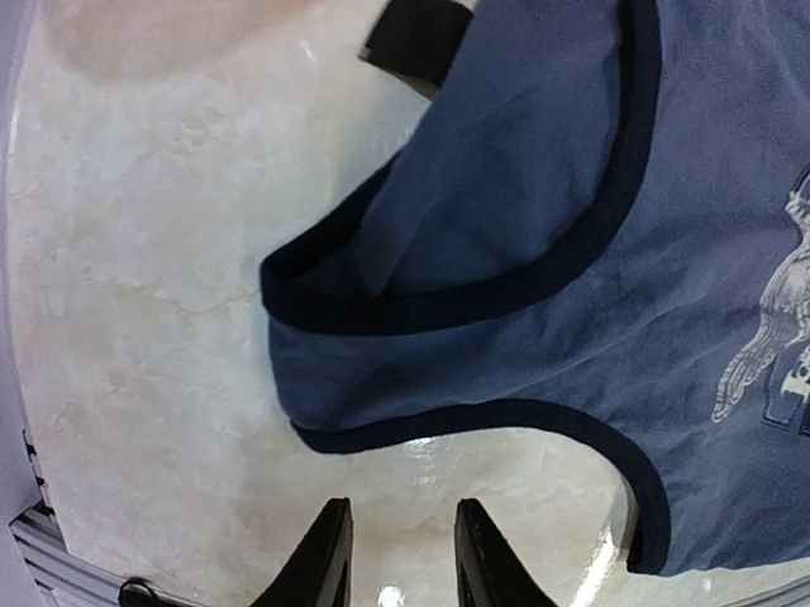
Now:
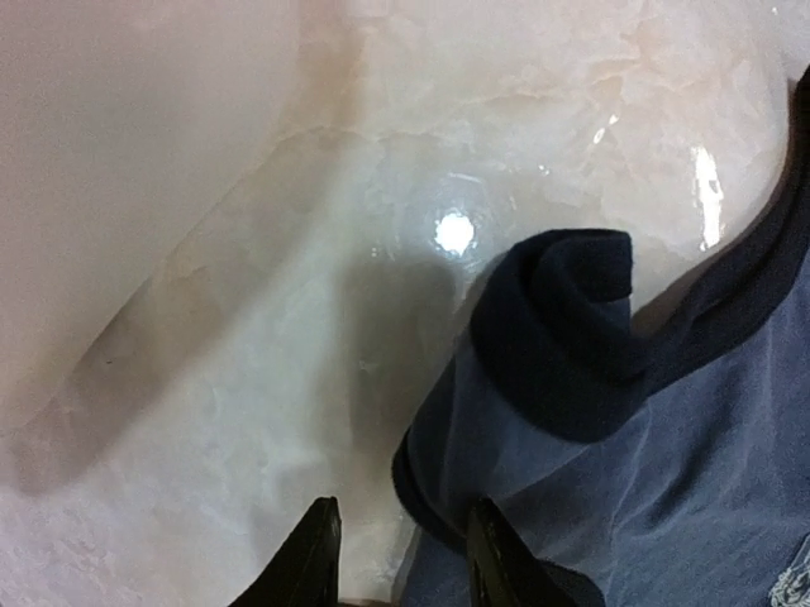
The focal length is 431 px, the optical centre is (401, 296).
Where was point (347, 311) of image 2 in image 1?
out of view
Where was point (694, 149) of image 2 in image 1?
out of view
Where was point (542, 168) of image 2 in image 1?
out of view
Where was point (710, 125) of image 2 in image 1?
out of view
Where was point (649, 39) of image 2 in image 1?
out of view
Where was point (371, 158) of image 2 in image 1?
out of view
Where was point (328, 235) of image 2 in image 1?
out of view
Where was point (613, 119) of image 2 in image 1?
out of view
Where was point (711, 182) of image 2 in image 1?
out of view
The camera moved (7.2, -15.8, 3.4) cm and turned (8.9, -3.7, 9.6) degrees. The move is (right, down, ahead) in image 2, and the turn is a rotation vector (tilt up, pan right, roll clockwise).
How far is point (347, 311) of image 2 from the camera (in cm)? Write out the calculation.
In image 1: out of view, so can't triangulate
Depth by eye ≈ 12.9 cm
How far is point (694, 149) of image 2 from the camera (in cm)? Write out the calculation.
In image 1: out of view, so can't triangulate
Depth by eye ≈ 11.9 cm
